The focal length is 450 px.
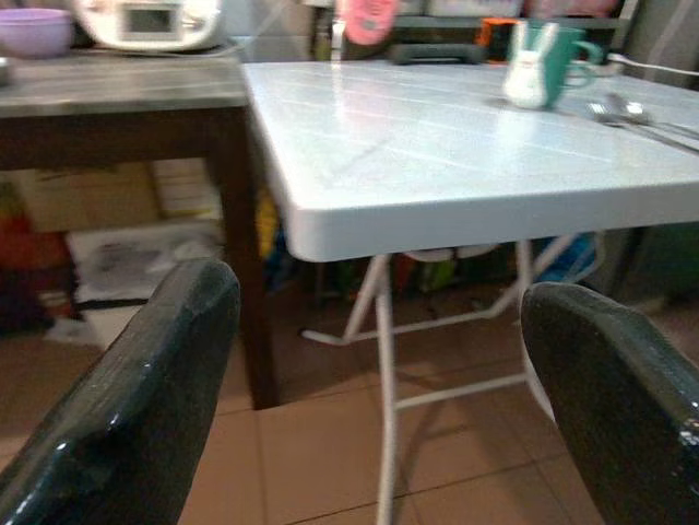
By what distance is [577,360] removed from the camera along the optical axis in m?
0.08

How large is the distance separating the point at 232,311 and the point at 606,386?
0.232 feet

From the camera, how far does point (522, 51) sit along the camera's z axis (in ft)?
1.84

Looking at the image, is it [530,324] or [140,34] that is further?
[140,34]

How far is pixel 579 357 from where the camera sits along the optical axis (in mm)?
79

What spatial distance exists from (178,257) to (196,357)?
109.8 cm

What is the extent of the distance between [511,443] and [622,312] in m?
1.02

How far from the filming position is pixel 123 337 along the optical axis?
68mm

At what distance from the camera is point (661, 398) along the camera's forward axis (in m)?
0.06

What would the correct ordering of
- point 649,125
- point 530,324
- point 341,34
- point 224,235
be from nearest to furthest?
point 530,324 < point 649,125 < point 224,235 < point 341,34

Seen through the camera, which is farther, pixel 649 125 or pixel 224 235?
pixel 224 235

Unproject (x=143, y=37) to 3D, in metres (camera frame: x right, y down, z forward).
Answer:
(-0.428, -0.455, 0.901)

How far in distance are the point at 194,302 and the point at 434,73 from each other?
0.84 metres

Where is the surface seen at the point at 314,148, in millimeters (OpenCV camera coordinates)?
(-36, -105, 417)

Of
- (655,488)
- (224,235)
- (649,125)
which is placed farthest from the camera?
(224,235)

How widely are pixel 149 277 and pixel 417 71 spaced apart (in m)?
0.74

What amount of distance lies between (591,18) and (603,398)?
1.29m

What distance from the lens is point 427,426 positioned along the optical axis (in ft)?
3.31

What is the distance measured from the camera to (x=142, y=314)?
73 mm

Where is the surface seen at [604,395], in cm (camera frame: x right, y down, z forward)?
(4.1, 2.2, 7.2)

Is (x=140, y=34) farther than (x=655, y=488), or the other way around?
(x=140, y=34)

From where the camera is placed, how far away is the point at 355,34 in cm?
88.7

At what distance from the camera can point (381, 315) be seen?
2.804 feet
